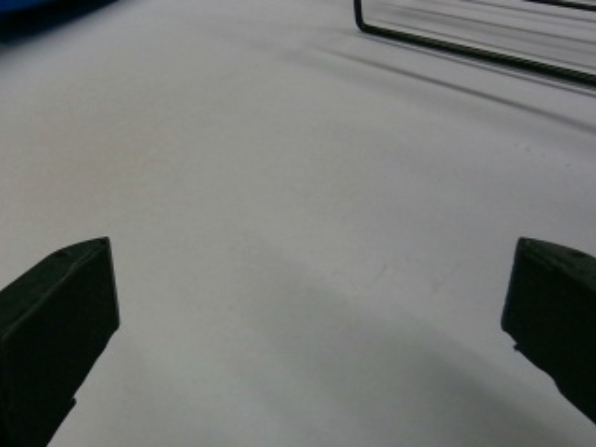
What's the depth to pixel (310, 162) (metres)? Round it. Around 0.19 m.
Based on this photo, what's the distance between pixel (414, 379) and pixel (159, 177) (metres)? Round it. Just about 0.15 m.
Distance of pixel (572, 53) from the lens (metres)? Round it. The depth is 0.20 m.
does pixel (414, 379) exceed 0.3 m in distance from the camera No
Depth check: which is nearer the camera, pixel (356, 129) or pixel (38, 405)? Pixel (38, 405) is nearer.
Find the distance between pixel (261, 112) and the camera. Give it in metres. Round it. Roughly 0.22 m.
